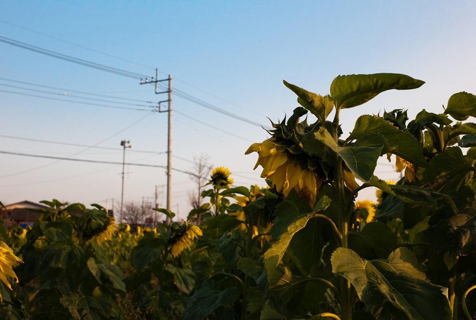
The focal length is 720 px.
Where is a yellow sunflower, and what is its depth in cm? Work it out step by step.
Position in the image: (285, 171)
Endpoints: (251, 145), (316, 194)
Size in the image = √((316 − 251)² + (194 − 145)²) = 81 px
Actual size ≈ 16.3 cm
Distance = focal length × actual size / size in the image = 720 × 16.3 / 81 = 144.9 cm
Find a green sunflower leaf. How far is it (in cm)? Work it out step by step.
Position in the image: (367, 87)
Endpoints: (330, 93), (423, 81)
Size in the image = √((423 − 330)² + (93 − 81)²) = 94 px
Actual size ≈ 17.9 cm
Distance = focal length × actual size / size in the image = 720 × 17.9 / 94 = 137.1 cm
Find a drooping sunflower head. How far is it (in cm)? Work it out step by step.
Position in the image: (290, 158)
Endpoints: (279, 123), (311, 205)
Size in the image = √((311 − 279)² + (205 − 123)²) = 88 px
Actual size ≈ 17.7 cm
Distance = focal length × actual size / size in the image = 720 × 17.7 / 88 = 144.8 cm
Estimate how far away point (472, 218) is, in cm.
150.3
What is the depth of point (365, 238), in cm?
150.5
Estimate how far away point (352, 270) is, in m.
1.301
